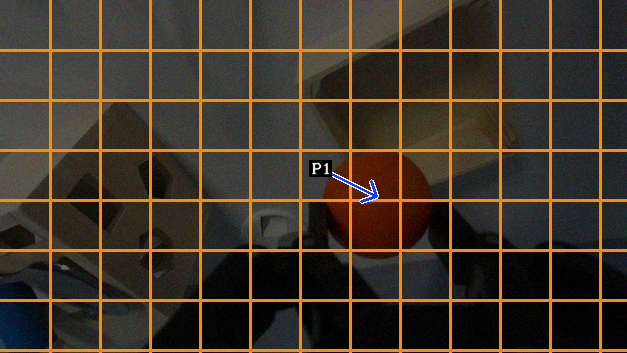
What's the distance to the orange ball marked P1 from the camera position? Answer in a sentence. That's 15.1 cm.
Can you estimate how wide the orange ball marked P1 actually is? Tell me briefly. Maybe 4.8 cm.
